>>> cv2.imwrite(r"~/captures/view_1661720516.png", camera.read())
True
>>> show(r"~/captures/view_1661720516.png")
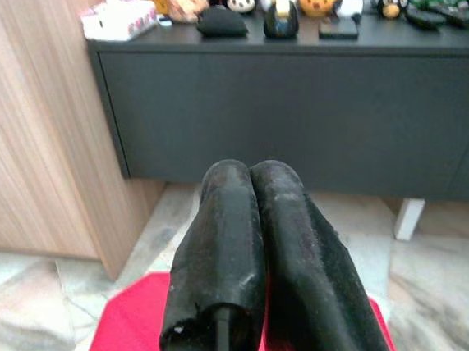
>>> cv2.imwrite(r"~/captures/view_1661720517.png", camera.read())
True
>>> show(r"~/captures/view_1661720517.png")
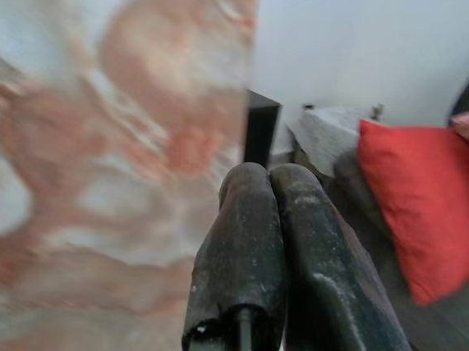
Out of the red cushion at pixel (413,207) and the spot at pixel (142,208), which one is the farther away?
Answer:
The red cushion at pixel (413,207) is further away.
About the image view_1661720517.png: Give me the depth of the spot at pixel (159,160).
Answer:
Close to 0.200 meters.
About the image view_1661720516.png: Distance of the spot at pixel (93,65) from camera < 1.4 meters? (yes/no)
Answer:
yes
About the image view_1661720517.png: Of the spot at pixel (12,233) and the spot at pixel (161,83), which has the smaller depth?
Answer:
The spot at pixel (12,233) sits closer.
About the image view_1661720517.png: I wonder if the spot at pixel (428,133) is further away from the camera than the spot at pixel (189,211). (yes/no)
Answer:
yes
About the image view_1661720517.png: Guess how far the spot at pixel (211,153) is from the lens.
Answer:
About 0.229 meters from the camera.
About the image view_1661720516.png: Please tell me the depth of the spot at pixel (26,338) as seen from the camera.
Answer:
Maybe 0.731 meters.
